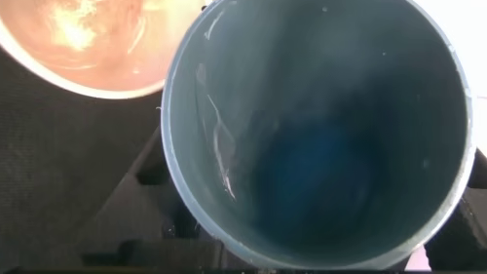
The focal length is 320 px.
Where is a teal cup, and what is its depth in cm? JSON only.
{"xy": [318, 118], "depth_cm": 12.7}
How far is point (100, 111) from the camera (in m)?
0.202
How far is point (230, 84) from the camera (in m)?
0.105
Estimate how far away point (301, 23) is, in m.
0.099
